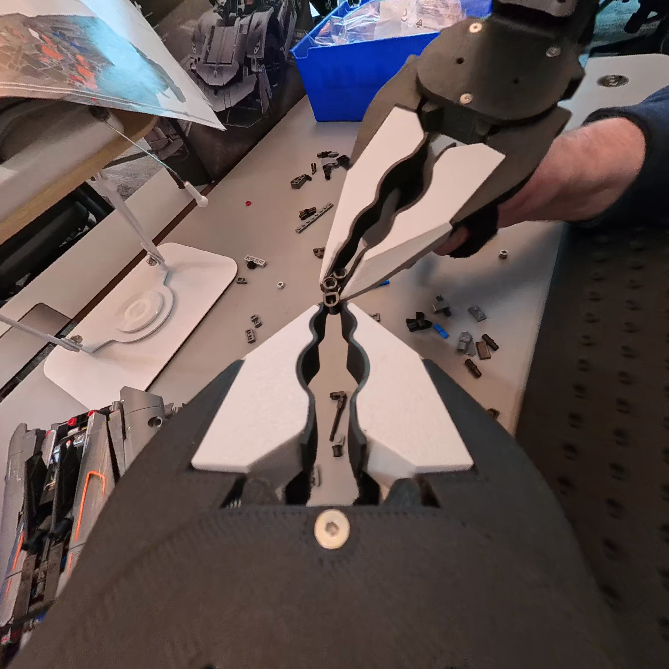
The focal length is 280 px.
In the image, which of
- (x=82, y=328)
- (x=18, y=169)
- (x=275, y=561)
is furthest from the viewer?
(x=82, y=328)

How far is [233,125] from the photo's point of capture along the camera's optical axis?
48.0cm

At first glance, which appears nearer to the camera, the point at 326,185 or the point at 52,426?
the point at 52,426

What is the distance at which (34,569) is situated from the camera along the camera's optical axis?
15.8 centimetres

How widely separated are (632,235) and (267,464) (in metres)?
0.346

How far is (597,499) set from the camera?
0.163m

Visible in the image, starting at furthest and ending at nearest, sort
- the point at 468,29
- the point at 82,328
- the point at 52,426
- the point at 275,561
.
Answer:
the point at 82,328, the point at 52,426, the point at 468,29, the point at 275,561

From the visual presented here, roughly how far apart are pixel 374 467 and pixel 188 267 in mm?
389

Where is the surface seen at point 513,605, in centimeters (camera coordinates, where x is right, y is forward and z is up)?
(2.6, 4.1, -4.0)

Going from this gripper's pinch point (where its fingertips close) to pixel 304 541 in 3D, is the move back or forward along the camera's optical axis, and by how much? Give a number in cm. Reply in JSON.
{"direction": "back", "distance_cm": 10.4}

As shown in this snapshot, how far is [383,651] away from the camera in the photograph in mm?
37

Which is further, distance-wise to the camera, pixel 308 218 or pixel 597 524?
pixel 308 218

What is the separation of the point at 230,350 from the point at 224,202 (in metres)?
0.280

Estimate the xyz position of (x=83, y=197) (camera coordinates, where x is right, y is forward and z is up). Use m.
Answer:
(-0.914, 1.022, 0.498)

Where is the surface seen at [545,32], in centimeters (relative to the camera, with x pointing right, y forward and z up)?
(10.0, 13.3, 14.4)

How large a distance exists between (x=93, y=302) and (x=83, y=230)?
1018 mm

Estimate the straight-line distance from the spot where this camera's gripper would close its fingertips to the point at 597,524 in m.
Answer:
0.192

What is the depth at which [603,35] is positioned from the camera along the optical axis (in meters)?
1.654

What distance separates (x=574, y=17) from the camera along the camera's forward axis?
127mm

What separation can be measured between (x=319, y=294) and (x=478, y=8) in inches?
20.92

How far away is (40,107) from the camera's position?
187mm

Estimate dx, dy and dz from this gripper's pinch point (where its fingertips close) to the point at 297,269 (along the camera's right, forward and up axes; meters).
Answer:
(-0.044, 0.187, 0.063)

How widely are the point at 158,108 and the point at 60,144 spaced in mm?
81

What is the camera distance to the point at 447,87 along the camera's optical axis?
0.459 feet

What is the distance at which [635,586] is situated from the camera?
143 mm

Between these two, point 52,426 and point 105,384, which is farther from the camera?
point 105,384

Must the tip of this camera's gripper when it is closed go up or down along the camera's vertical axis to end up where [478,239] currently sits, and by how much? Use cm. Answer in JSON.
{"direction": "up", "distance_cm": 3.9}
